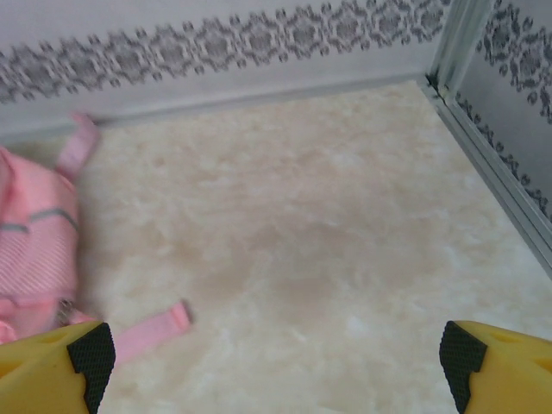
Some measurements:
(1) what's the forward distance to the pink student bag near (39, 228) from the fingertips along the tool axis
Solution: 19.7 cm
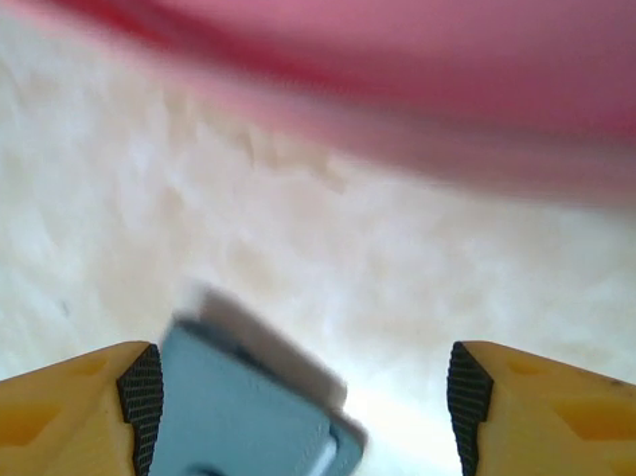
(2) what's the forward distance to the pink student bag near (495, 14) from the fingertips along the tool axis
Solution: 8.2 cm
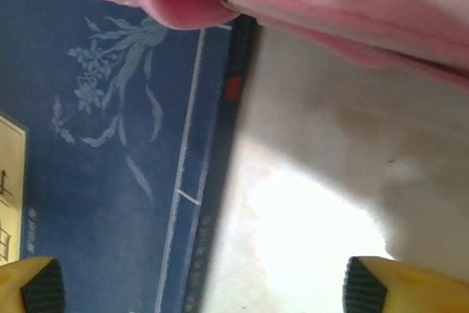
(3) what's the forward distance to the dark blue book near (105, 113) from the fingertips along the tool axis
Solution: 6.4 cm
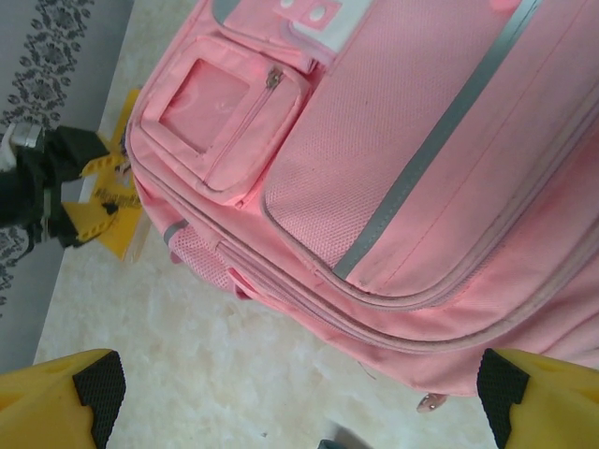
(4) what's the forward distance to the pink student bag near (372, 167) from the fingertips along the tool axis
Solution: 13.7 cm
